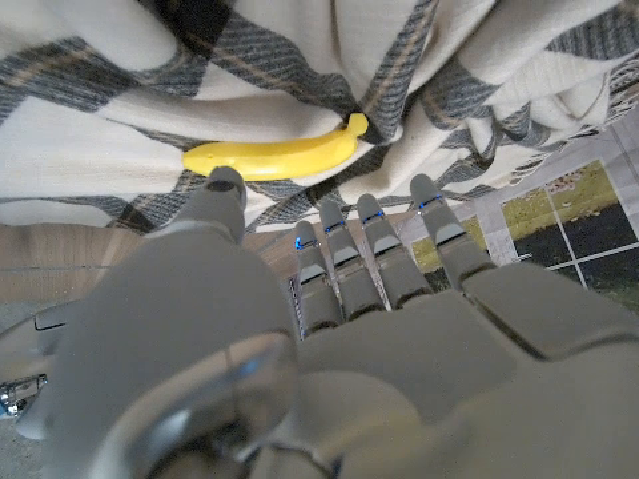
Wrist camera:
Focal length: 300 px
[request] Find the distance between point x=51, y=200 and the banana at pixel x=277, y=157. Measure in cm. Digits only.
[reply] 24
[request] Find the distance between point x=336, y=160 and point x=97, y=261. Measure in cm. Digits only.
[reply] 46
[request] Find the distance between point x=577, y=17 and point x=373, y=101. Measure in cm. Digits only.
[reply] 12
